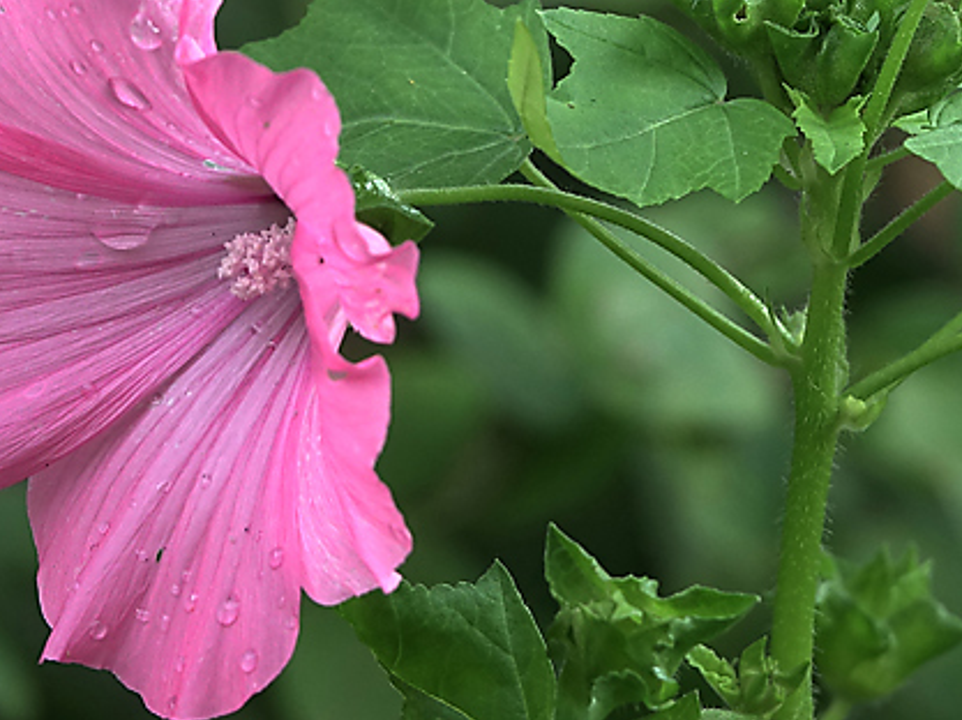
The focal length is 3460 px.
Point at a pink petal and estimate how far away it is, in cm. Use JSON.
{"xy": [12, 312], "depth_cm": 31.7}
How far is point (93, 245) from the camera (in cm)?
32.2
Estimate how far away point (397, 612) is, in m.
0.327
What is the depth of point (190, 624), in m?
0.297
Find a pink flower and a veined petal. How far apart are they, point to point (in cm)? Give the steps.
Pink flower: at (118, 303), depth: about 32.1 cm
Veined petal: at (218, 518), depth: about 29.9 cm
Offset across the image: about 2.2 cm
Depth offset = 32.1 - 29.9 = 2.2 cm
Straight-line distance = sqrt(offset across the image^2 + depth offset^2) = sqrt(2.2^2 + 2.2^2) = 3.1 cm
